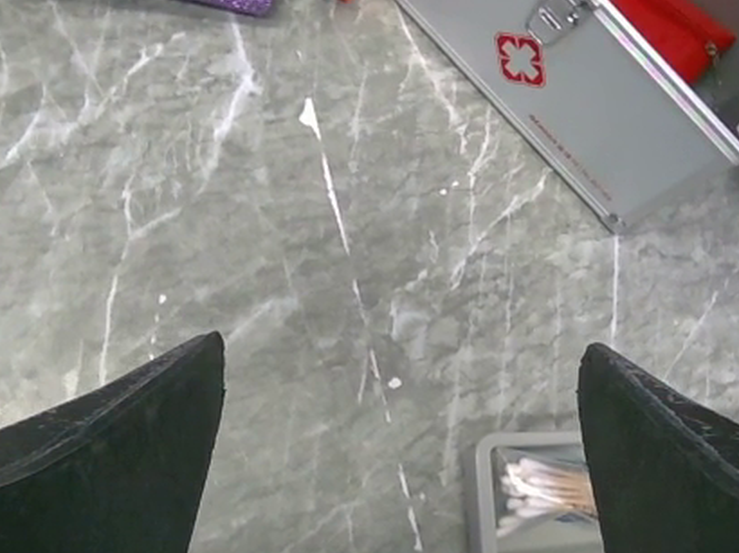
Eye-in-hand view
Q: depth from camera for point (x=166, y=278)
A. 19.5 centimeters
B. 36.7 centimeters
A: B. 36.7 centimeters
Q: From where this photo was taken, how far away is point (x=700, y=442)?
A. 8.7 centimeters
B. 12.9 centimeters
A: A. 8.7 centimeters
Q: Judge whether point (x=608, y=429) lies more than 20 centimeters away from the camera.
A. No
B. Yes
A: A. No
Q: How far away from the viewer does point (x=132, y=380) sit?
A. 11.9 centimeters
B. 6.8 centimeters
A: A. 11.9 centimeters
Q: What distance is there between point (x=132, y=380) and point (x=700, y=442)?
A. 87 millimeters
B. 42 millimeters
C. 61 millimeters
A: A. 87 millimeters
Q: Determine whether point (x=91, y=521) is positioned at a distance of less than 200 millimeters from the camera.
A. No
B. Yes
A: B. Yes
